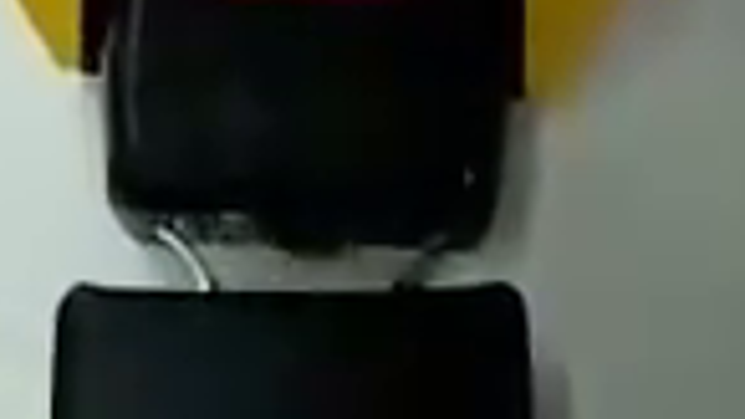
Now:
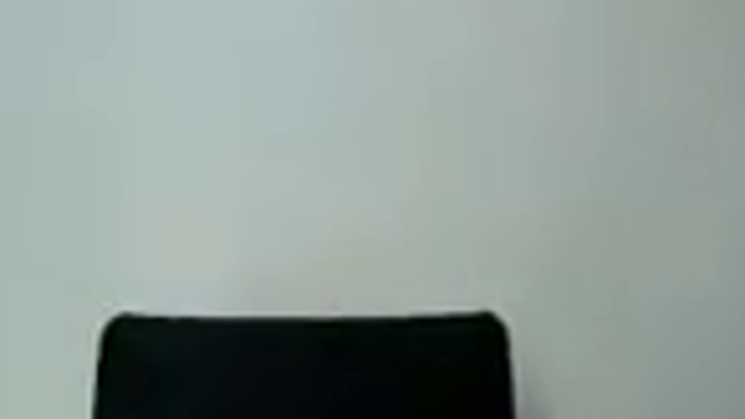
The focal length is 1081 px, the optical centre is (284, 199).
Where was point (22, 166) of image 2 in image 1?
out of view
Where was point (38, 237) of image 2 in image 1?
out of view
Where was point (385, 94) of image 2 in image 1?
out of view
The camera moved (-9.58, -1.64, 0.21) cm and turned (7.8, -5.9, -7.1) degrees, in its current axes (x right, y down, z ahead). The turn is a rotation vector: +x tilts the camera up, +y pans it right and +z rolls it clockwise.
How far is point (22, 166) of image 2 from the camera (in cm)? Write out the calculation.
In image 1: out of view, so can't triangulate
Estimated depth ≈ 17.5 cm
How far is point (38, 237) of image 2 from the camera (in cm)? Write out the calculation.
In image 1: out of view, so can't triangulate
Estimated depth ≈ 16.8 cm
